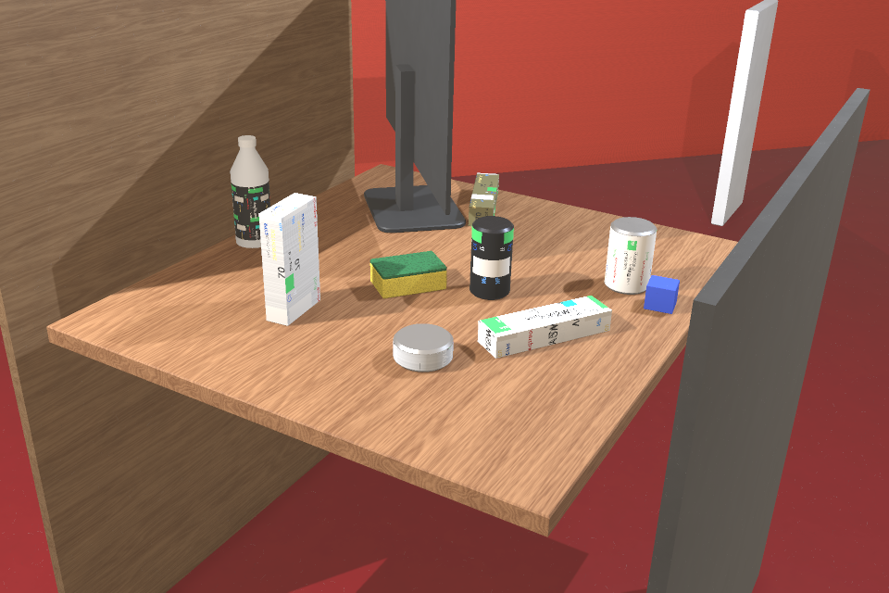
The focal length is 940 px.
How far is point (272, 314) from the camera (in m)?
1.414
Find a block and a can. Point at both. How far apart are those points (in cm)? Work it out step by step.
Block: pixel (661, 294), depth ≈ 146.7 cm
Can: pixel (630, 255), depth ≈ 149.9 cm
Offset in the image plane ≈ 7.6 cm
Depth offset = 149.9 − 146.7 = 3.2 cm
Straight-line distance = √(offset in the image plane² + depth offset²) = √(7.6² + 3.2²) = 8.2 cm
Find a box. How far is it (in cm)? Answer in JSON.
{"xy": [483, 196], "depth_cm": 180.7}
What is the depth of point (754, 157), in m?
4.597
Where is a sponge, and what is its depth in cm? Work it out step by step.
Position in the image: (407, 274)
Edges: (370, 279), (446, 268)
Span in pixels = √((446 − 370)² + (279 − 268)²) = 77 px
True span ≈ 12.5 cm
Depth = focal length × true span ÷ span in pixels = 940 × 12.5 ÷ 77 = 152.6 cm
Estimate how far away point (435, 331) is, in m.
1.336
